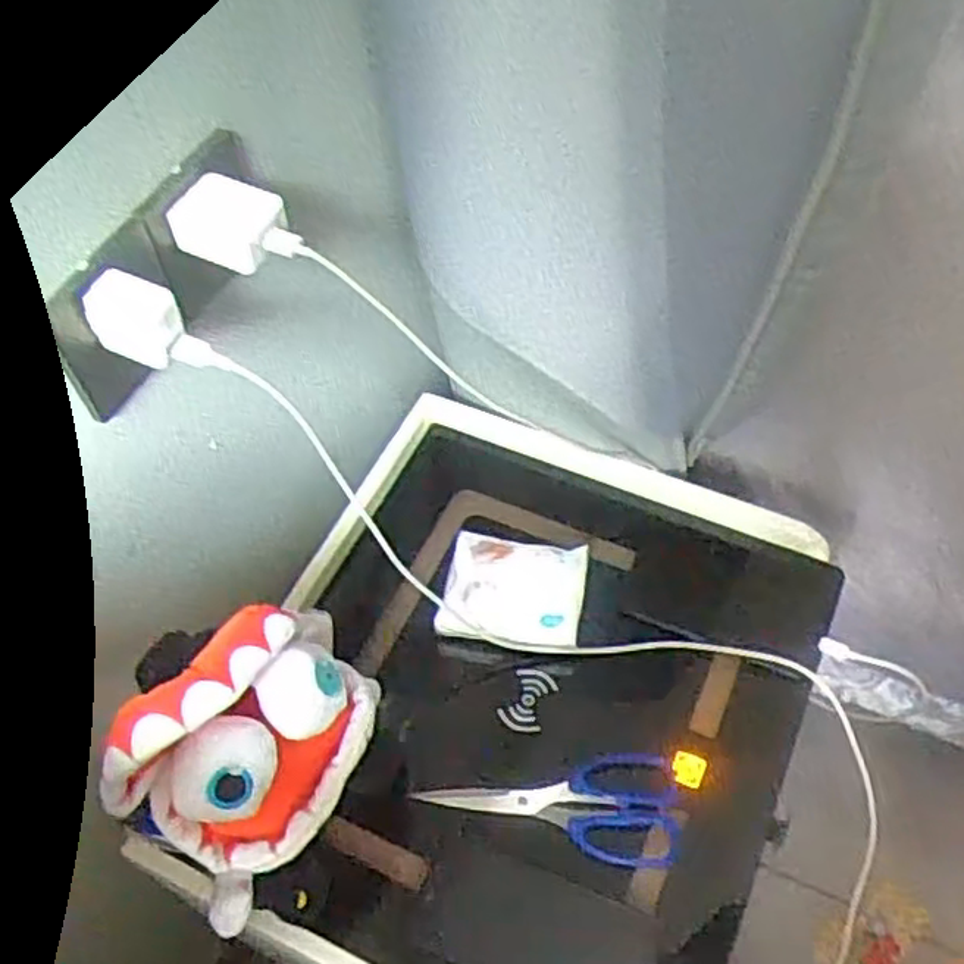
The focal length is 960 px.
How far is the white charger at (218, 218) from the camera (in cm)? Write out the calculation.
Edge pixels: (167, 211), (269, 250)
Actual size across the line of sight ≈ 6.2 cm
Apparent size = √((269 - 167)² + (250 - 211)²) = 109 px
Depth = focal length × actual size / apparent size = 960 × 6.2 / 109 = 54.6 cm
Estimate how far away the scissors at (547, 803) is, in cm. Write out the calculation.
Edge pixels: (415, 800), (676, 800)
Actual size across the line of sight ≈ 18.3 cm
Apparent size = 676 - 415 = 261 px
Depth = focal length × actual size / apparent size = 960 × 18.3 / 261 = 67.3 cm
